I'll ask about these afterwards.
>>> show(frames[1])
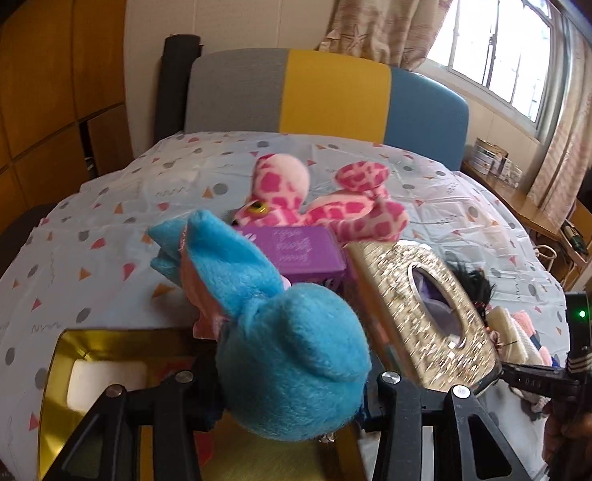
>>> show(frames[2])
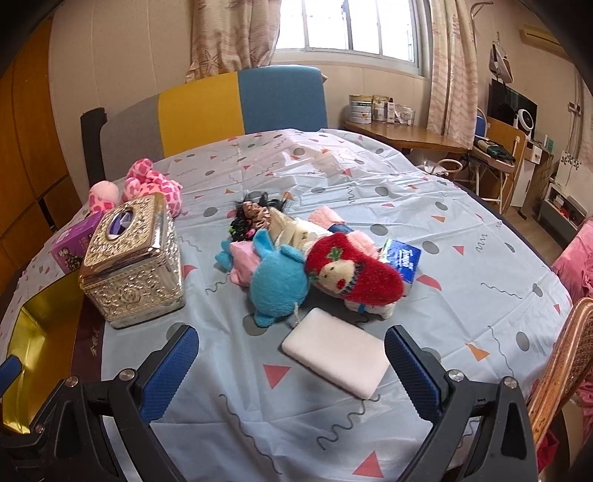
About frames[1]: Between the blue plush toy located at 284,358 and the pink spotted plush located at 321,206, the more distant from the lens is the pink spotted plush.
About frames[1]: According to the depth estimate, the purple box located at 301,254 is 20.3 centimetres from the camera.
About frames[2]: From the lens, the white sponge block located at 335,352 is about 19.4 centimetres away.
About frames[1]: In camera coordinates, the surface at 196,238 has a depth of 8.7 centimetres.
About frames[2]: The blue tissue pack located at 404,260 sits 26.3 centimetres from the camera.
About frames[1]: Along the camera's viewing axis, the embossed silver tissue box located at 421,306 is 17.0 centimetres out.
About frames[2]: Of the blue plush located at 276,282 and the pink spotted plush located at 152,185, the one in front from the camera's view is the blue plush.
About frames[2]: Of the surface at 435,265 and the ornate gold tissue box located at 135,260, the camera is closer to the ornate gold tissue box located at 135,260.
